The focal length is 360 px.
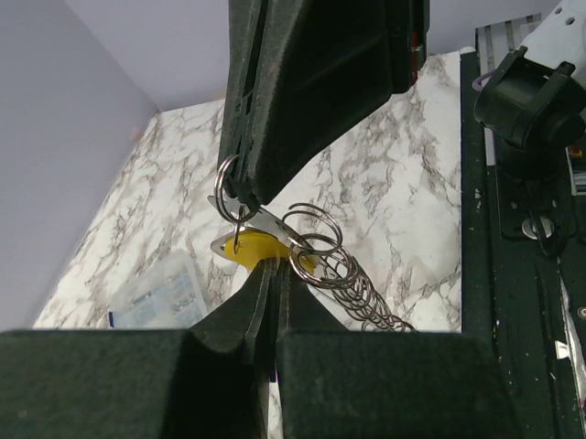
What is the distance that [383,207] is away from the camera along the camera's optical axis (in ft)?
1.598

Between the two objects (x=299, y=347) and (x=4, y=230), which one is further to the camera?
(x=4, y=230)

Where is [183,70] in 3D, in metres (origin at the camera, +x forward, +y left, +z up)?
(0.801, 0.253, 0.344)

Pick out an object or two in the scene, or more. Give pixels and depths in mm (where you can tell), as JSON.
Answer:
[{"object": "keyring", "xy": [343, 274]}, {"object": "yellow key", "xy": [245, 249], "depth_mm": 135}]

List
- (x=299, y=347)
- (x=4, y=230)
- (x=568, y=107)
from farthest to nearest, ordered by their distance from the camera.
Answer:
(x=4, y=230) → (x=568, y=107) → (x=299, y=347)

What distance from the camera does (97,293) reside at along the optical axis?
61.8 cm

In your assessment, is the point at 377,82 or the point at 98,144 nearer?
the point at 377,82

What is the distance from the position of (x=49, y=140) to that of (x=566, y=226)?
835 millimetres

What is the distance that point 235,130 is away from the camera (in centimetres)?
11.5

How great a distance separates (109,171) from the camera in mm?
798

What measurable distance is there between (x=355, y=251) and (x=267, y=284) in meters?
0.366

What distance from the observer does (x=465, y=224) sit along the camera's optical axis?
1.427ft

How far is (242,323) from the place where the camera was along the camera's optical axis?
0.268 feet

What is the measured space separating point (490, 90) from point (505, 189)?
0.436ft

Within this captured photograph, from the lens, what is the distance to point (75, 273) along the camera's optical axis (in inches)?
26.53

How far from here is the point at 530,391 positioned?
0.321 m

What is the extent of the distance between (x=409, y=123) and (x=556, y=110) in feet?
0.807

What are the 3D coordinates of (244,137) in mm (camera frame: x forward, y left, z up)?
(113, 16, 27)
